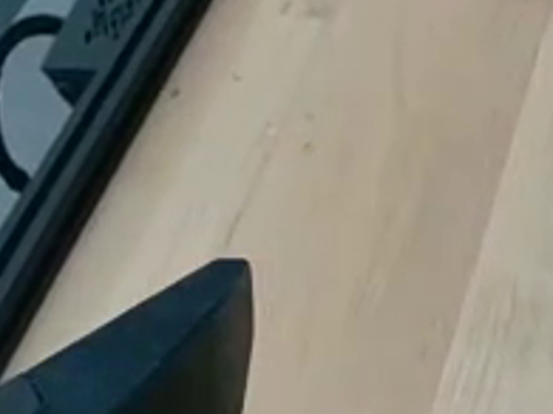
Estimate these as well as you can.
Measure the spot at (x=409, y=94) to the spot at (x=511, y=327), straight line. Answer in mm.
111 mm
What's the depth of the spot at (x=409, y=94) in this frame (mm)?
367 mm
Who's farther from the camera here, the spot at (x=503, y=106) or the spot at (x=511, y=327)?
The spot at (x=503, y=106)
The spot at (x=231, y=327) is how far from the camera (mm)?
97 mm
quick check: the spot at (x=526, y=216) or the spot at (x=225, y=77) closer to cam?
The spot at (x=526, y=216)
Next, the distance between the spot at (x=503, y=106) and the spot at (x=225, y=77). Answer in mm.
123 mm
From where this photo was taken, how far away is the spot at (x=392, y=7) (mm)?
397 mm
